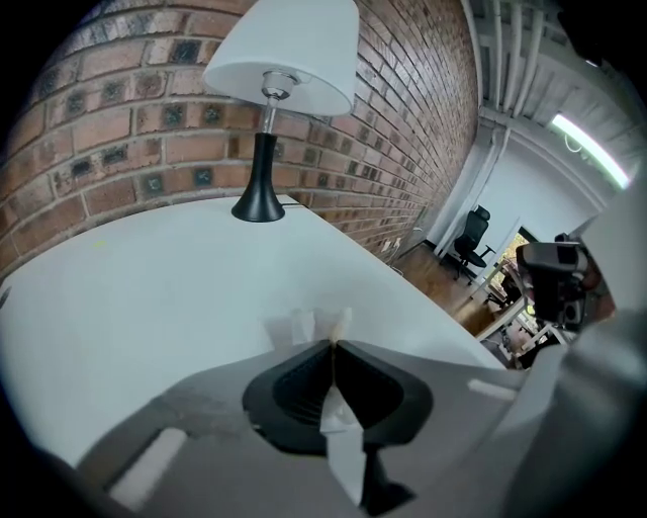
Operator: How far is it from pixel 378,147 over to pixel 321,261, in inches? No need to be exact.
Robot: The distance separating pixel 378,147 and pixel 321,261 is roughly 22 inches.
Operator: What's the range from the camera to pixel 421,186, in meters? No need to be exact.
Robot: In camera coordinates, pixel 421,186 has a depth of 1.00 meters.
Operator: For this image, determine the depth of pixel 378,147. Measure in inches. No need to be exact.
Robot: The range from the camera to pixel 378,147 is 19 inches.
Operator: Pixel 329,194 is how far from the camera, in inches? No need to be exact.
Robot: Pixel 329,194 is at a depth of 19 inches.
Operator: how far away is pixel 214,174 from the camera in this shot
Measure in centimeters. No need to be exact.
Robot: The camera is separated from pixel 214,174 by 24 centimeters.
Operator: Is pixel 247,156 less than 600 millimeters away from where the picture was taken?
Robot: Yes
